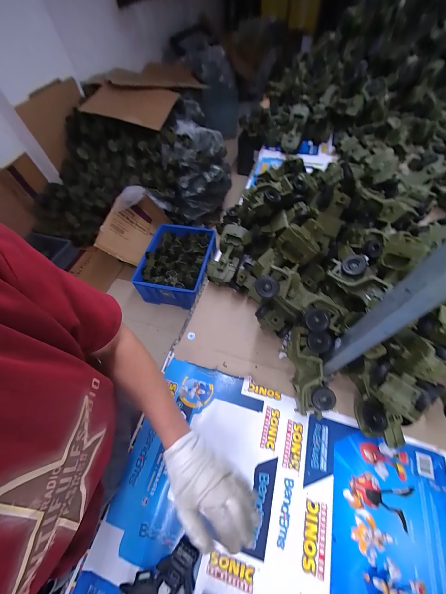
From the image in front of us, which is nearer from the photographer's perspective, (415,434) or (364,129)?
(415,434)

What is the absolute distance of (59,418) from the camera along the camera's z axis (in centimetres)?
20.2

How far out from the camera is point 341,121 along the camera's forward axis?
1049 mm

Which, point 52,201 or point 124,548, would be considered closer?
point 124,548

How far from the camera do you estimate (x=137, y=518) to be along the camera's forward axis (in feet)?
1.353

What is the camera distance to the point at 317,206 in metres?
0.530

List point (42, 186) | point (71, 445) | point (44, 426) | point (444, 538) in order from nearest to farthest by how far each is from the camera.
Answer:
point (44, 426) → point (71, 445) → point (444, 538) → point (42, 186)

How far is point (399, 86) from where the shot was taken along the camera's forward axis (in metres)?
1.102

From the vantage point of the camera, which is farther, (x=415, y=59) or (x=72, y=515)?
(x=415, y=59)

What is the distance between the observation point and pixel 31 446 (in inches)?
7.03

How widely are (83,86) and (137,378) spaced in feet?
7.641

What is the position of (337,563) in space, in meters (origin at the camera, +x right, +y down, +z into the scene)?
(0.193, 0.448, 0.374)

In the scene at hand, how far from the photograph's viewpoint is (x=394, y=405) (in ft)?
1.233

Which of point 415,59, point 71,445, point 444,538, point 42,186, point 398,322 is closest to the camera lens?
point 71,445

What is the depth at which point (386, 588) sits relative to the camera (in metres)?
0.356

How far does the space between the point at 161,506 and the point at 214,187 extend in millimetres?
1636

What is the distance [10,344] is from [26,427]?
6.7 cm

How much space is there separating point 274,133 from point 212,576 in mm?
1489

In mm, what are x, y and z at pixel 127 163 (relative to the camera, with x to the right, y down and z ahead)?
(-653, -919, 1527)

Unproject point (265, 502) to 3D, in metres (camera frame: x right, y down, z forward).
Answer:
(0.079, 0.383, 0.415)

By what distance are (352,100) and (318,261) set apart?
3.278ft

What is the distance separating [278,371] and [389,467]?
264 mm

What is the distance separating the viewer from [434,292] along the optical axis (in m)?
0.220
